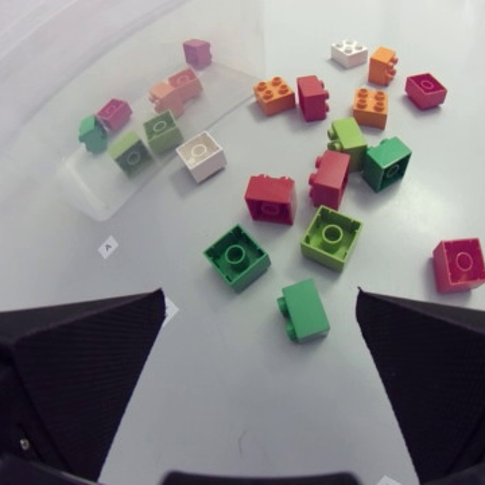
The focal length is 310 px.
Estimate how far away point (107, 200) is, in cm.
24.1
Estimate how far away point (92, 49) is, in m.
0.147
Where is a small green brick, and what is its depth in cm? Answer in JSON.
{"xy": [303, 309], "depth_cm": 16.4}
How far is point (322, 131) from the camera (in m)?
0.265
